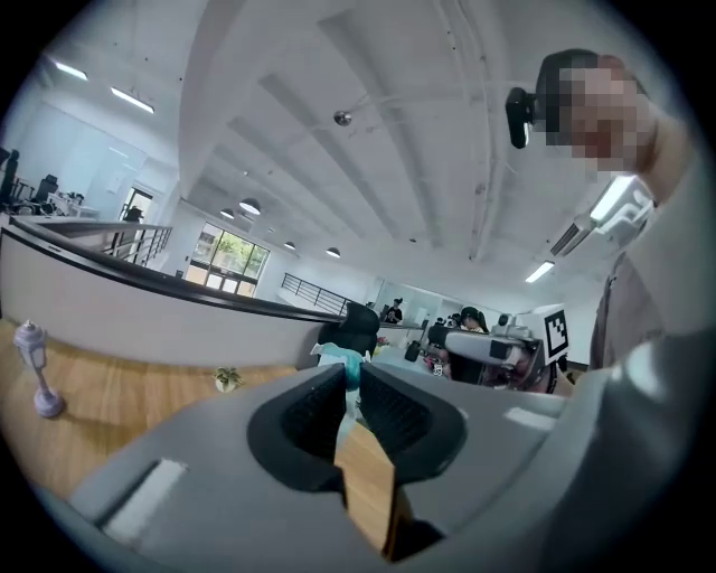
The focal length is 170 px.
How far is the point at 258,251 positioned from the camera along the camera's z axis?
6.799 meters

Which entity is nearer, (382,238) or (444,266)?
(444,266)

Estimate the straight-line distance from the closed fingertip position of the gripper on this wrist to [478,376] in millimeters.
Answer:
186

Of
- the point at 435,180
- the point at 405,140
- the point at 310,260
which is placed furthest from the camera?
the point at 310,260

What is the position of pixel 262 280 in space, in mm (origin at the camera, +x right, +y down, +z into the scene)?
(-3885, -119, 6630)

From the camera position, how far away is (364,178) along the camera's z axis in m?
3.573

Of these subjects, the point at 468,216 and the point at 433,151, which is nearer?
the point at 433,151

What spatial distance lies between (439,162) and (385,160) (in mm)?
1027

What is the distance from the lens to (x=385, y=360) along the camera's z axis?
4.592 feet

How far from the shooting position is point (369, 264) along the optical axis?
631.4 centimetres

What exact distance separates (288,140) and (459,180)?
3.509 m

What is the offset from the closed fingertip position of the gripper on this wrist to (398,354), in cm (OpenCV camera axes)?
(49.6, 74.8, 166.8)

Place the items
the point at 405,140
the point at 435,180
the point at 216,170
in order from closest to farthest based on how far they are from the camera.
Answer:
the point at 405,140
the point at 435,180
the point at 216,170

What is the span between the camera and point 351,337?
1.005 metres

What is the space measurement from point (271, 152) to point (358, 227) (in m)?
3.851

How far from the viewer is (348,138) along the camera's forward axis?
97.55 inches

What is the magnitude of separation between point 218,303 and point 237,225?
6929mm

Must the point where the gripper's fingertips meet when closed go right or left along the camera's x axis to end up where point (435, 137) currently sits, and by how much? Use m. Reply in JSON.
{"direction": "right", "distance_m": 1.181}

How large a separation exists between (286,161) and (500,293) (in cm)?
677.5

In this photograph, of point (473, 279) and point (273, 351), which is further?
point (473, 279)

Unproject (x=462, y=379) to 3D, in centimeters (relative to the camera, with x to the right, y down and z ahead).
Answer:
(14.9, 13.3, 18.9)

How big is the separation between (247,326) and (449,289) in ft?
17.769

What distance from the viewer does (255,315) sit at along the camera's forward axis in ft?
1.992

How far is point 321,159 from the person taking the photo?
10.594 ft

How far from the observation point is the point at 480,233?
3112 mm

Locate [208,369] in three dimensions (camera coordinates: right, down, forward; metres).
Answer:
(-0.530, 0.317, 0.460)

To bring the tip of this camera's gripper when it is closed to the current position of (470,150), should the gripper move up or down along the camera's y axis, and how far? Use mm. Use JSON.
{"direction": "up", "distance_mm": 1970}
